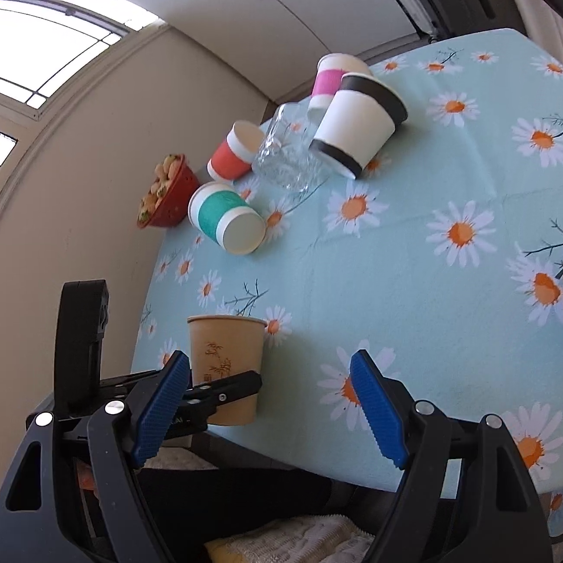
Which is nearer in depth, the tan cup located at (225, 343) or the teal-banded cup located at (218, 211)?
the tan cup
